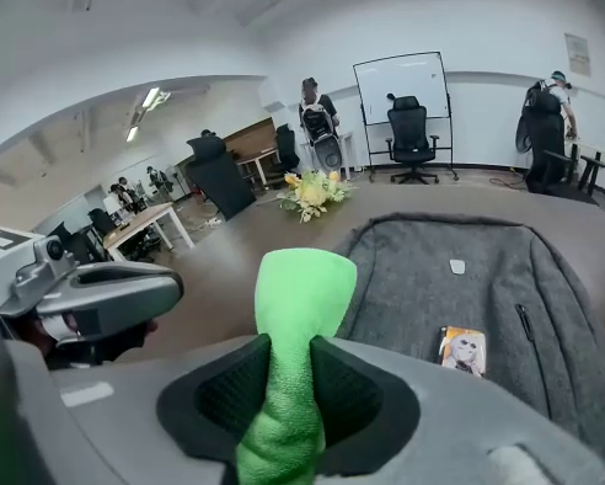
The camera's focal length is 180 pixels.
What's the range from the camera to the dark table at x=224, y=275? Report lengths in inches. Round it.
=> 14 in.
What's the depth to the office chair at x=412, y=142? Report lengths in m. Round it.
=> 2.08 m.
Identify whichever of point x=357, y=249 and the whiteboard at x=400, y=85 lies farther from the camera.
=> The whiteboard at x=400, y=85.
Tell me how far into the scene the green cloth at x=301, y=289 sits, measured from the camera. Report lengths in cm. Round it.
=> 10 cm.
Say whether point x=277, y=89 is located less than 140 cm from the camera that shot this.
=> No.
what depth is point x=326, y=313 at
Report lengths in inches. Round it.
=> 4 in.
